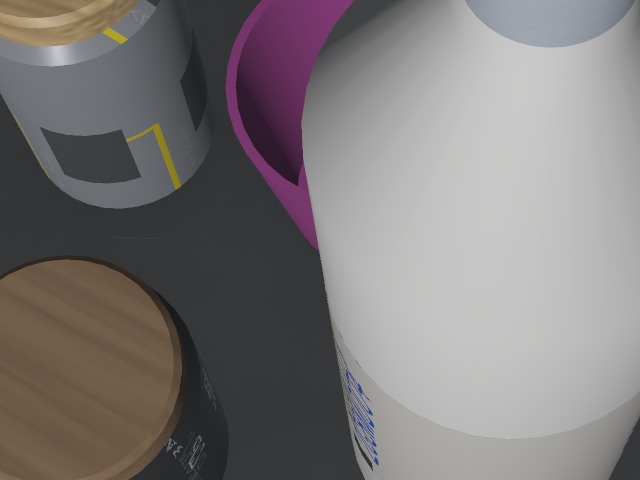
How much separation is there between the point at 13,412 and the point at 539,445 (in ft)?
0.485

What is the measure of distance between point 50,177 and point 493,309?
0.966 feet

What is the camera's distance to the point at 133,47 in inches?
18.60

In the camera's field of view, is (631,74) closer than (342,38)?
Yes

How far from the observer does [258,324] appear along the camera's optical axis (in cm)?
55.6

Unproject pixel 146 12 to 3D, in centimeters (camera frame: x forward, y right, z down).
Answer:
(46.8, -4.9, -6.4)

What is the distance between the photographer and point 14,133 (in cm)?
58.6

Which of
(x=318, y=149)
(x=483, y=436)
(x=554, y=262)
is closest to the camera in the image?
(x=554, y=262)

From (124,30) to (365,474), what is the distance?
16.1 cm

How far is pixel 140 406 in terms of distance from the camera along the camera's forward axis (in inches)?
17.61

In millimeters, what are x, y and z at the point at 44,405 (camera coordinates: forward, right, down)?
(449, -75, 45)

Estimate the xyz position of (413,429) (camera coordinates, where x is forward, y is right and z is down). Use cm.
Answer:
(39.9, 2.3, 4.6)

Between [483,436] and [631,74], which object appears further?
[483,436]

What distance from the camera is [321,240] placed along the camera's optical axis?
341 mm

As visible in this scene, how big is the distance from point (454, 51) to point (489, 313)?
55 mm

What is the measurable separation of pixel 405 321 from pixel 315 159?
3.6 cm

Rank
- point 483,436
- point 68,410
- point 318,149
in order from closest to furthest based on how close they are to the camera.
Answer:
point 318,149
point 483,436
point 68,410

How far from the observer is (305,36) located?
52.6 cm

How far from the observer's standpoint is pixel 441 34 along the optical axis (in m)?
0.276

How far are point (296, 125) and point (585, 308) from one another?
26.4 cm

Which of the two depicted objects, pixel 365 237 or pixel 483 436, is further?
pixel 483 436

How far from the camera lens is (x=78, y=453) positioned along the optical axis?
444mm

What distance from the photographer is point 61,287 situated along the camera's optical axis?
0.461 meters
